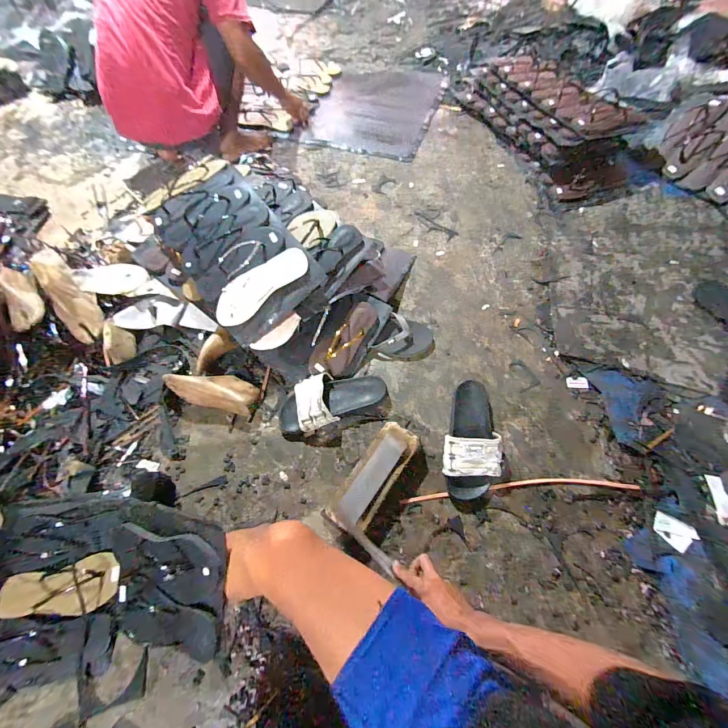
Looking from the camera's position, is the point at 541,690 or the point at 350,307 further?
the point at 350,307

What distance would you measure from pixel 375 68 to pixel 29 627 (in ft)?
7.422

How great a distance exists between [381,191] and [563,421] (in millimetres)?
930

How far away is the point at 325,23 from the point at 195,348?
84.08 inches

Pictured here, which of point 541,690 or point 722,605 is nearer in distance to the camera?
point 541,690

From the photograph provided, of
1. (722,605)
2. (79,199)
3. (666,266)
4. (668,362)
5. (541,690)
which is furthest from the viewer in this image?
(79,199)

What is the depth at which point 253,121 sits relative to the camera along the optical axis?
1357mm

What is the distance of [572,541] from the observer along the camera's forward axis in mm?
647

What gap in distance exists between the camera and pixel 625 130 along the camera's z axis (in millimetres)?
1041

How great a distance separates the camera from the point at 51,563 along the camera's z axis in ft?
2.113

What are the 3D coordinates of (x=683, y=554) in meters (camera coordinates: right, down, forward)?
(0.582, 0.347, 0.610)

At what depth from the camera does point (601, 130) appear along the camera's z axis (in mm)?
1038

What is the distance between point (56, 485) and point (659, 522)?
4.042 feet

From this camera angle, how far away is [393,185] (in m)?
1.182

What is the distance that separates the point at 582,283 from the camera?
3.043ft

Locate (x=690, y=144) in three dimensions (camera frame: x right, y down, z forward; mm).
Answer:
(1014, -682, 1039)

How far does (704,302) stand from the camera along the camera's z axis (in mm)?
860

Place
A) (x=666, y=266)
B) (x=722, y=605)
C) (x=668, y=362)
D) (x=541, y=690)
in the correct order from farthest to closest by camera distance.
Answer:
(x=666, y=266) > (x=668, y=362) > (x=722, y=605) > (x=541, y=690)

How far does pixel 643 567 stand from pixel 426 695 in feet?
1.607

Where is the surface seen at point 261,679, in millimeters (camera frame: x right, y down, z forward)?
(-179, 549, 583)

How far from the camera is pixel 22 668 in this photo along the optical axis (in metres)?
0.584

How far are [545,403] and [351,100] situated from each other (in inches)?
59.05

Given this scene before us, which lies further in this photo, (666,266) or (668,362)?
(666,266)
